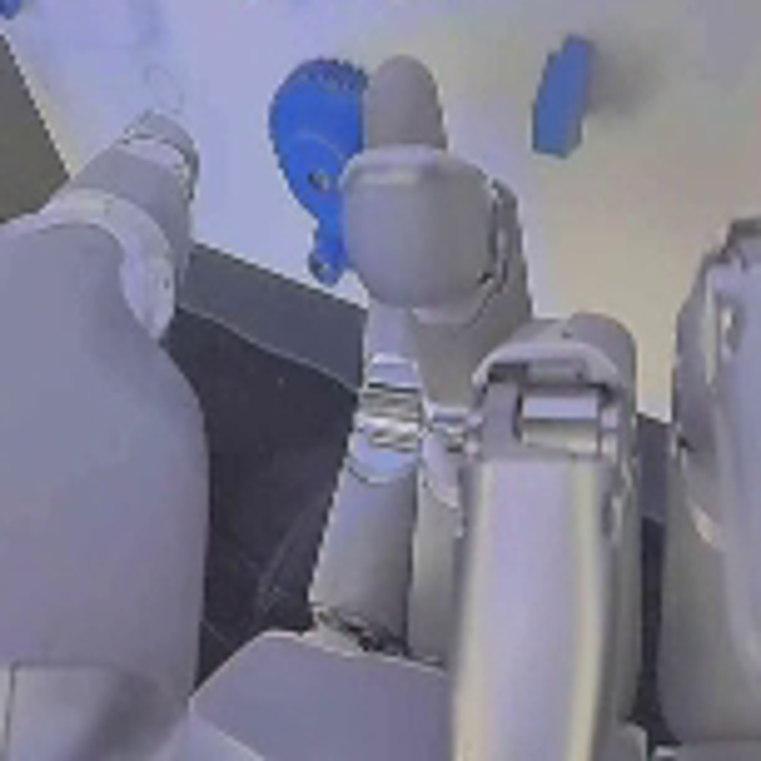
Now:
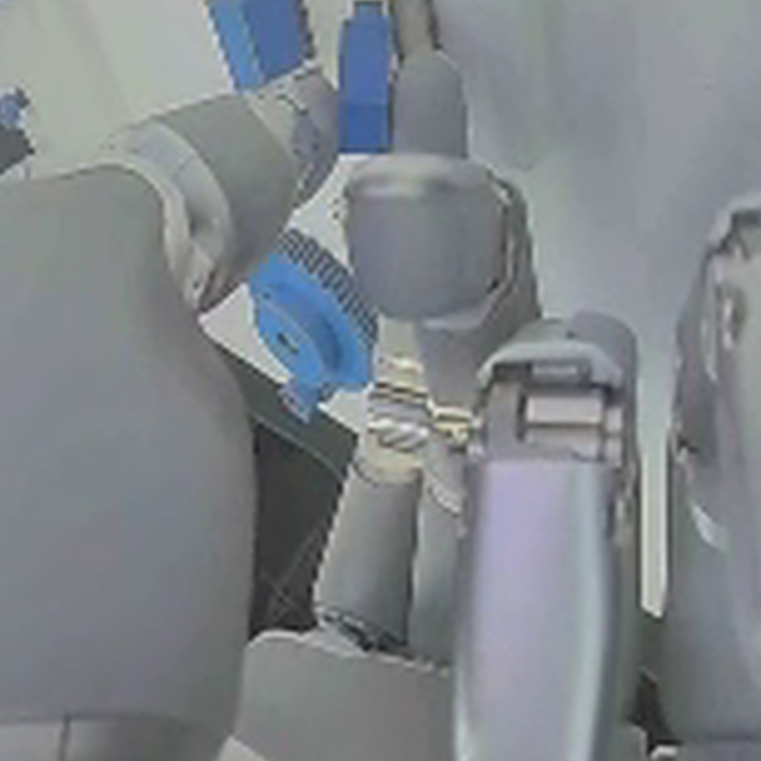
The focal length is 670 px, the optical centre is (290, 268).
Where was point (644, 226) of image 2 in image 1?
out of view
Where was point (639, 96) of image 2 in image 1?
out of view
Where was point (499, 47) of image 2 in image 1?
out of view
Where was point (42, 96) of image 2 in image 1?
out of view
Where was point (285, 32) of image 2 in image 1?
out of view
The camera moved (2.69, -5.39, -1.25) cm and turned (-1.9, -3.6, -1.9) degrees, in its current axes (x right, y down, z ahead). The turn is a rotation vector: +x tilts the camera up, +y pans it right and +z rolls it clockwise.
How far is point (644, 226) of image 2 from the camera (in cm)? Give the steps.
Same point in image 1: out of view, so can't triangulate
Depth by eye ≈ 12.9 cm
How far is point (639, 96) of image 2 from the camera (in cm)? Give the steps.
Same point in image 1: out of view, so can't triangulate
Depth by eye ≈ 11.3 cm
